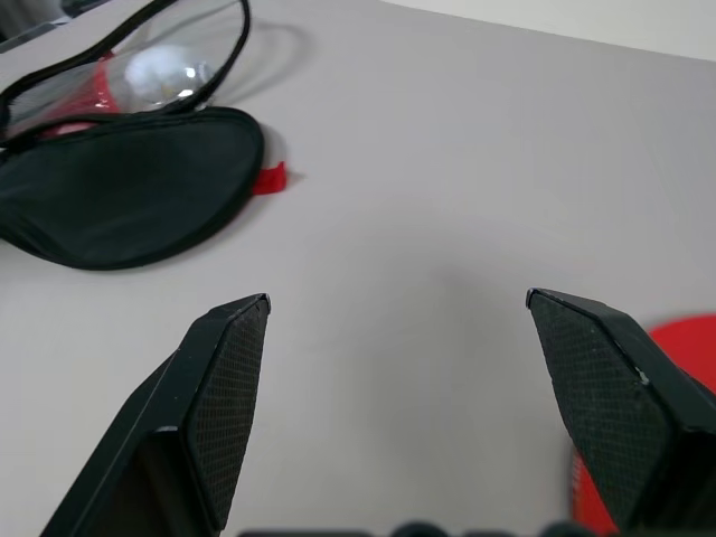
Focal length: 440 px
distance camera to pixel (158, 99) ... 351 millimeters
Distance (pixel (637, 437), pixel (158, 99)) ... 384 millimeters
camera range to pixel (226, 480) ... 71 millimeters
pixel (250, 100) vs pixel (584, 430) nearer camera ... pixel (584, 430)
depth to pixel (226, 248) ... 256 millimeters
farther target (pixel (212, 253), pixel (637, 437)) ... pixel (212, 253)
